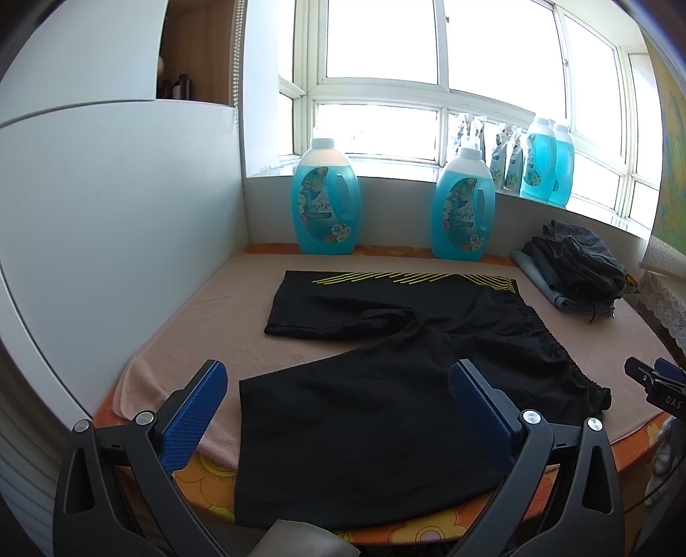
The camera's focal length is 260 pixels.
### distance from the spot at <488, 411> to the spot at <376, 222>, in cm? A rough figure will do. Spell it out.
sixty-four centimetres

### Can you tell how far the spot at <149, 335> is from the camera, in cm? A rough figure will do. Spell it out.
thirty-five centimetres

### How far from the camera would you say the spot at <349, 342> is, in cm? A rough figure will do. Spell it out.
thirty-five centimetres

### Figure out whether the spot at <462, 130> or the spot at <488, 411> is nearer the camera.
the spot at <488, 411>

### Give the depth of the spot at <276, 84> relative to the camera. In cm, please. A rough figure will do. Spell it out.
seventy-two centimetres

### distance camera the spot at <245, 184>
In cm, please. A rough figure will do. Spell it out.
sixty-five centimetres

